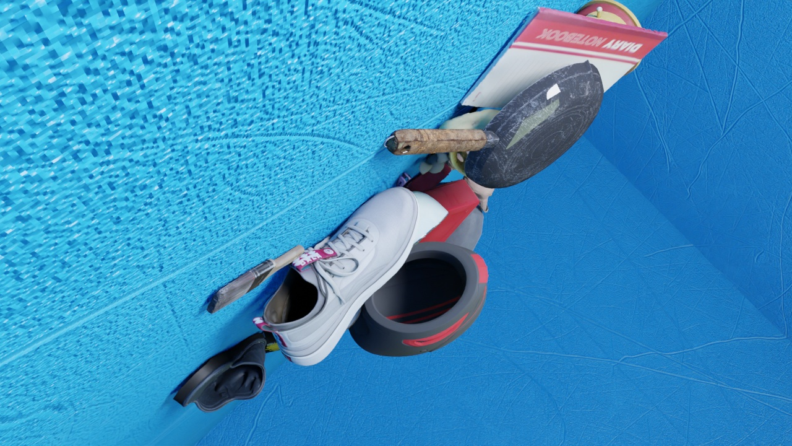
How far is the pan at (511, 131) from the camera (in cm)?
65.7
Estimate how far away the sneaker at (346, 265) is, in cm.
69.7
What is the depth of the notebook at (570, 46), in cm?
67.8
